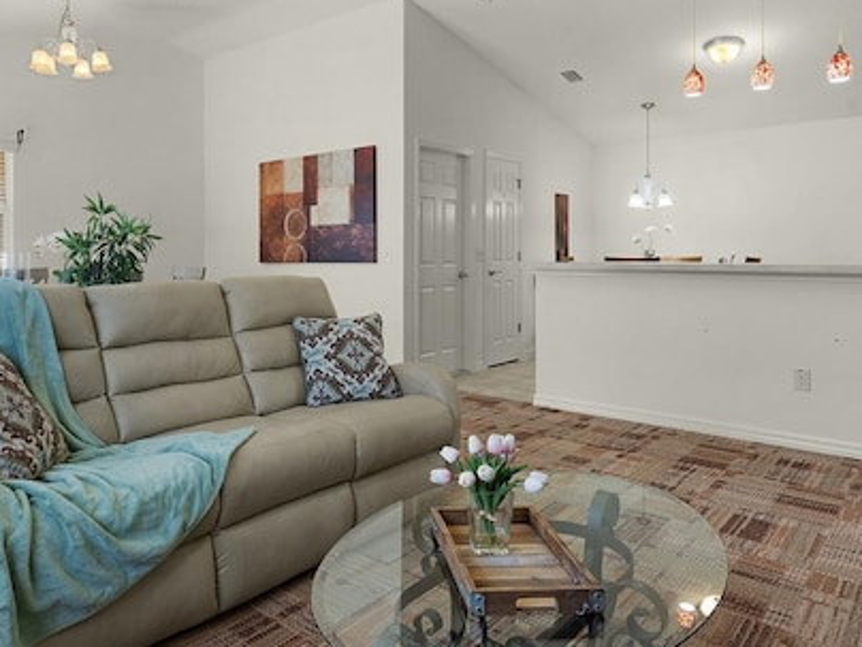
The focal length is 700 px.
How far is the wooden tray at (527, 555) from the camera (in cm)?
149.1
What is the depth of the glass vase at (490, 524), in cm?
159.7
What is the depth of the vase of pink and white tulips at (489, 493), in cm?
159.4
